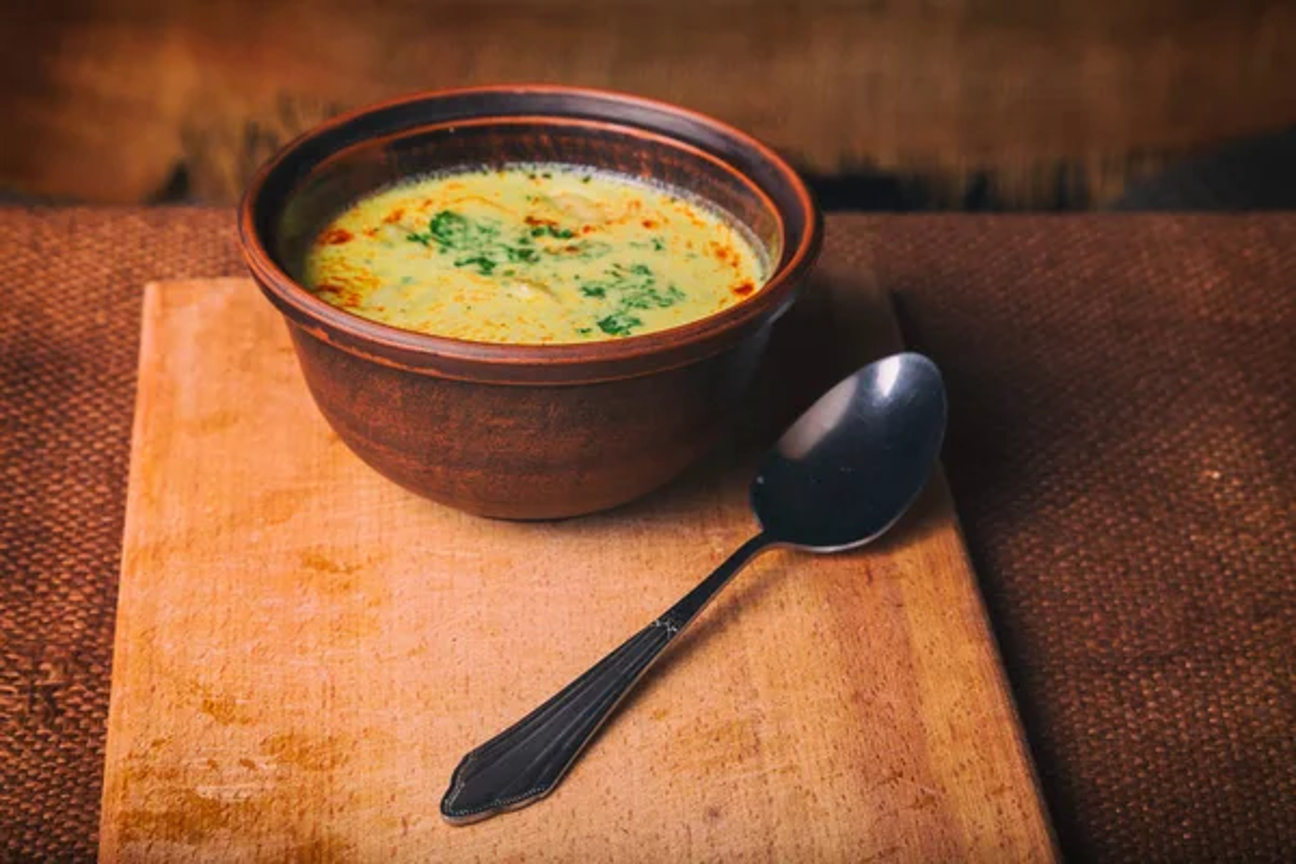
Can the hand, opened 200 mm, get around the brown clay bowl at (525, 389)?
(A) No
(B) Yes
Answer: (B)
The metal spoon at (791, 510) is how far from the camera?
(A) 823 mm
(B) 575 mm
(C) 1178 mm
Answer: (B)
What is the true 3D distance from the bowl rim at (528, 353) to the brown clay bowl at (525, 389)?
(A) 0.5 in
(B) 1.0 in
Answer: (A)
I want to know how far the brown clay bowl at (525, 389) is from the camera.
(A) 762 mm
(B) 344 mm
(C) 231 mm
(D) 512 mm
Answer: (D)
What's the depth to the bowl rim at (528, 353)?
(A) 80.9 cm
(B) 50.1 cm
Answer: (B)
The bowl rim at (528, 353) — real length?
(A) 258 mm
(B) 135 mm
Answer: (B)
